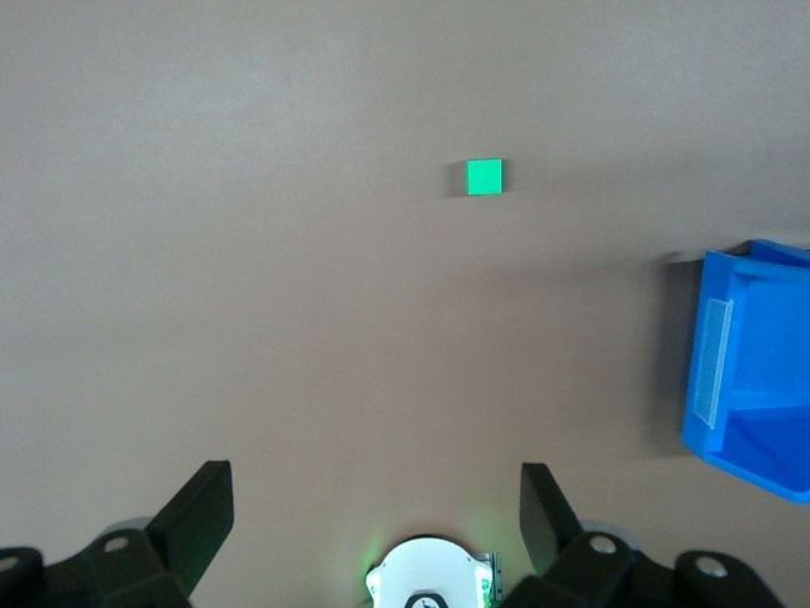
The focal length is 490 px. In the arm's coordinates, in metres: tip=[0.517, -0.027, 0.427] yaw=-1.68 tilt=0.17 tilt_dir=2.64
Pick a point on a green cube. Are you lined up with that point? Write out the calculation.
Green cube: pixel (485, 171)
Spot straight below the gripper: (422, 276)
Gap right in the picture ≈ 0.066 m
Gap up in the picture ≈ 0.113 m
Picture right, in the arm's axes = (cos(yaw), sin(yaw)) = (cos(-1.68), sin(-1.68)) = (-0.109, -0.994)
Picture up, in the arm's axes = (-sin(yaw), cos(yaw)) = (0.994, -0.109)
Move = gap right · picture right + gap up · picture up = 0.066 · (-0.109, -0.994) + 0.113 · (0.994, -0.109) = (0.105, -0.078) m
Goal = tip + move = (0.517, -0.027) + (0.105, -0.078) = (0.622, -0.105) m
Distance to move = √(0.105² + (-0.078)²) = 0.131 m
Lined up (within 0.02 m)? 0.131 ≥ 0.02, so no
